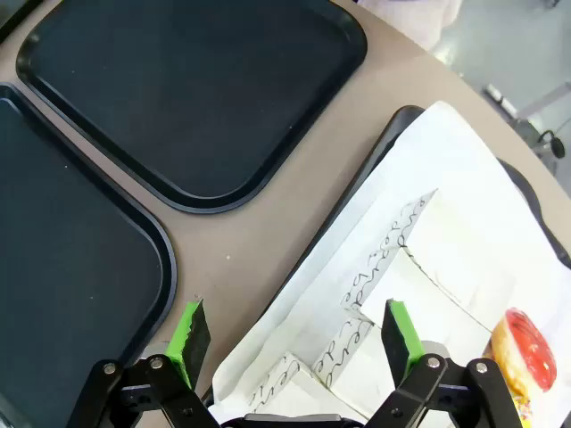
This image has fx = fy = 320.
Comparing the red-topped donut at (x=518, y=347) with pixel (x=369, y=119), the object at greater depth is pixel (x=369, y=119).
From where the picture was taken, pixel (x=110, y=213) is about 242 mm away.
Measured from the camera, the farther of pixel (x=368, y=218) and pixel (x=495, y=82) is pixel (x=495, y=82).
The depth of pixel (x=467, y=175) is 277 mm.
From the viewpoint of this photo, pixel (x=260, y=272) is 255 mm away.
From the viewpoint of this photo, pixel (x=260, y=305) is 250 mm away.
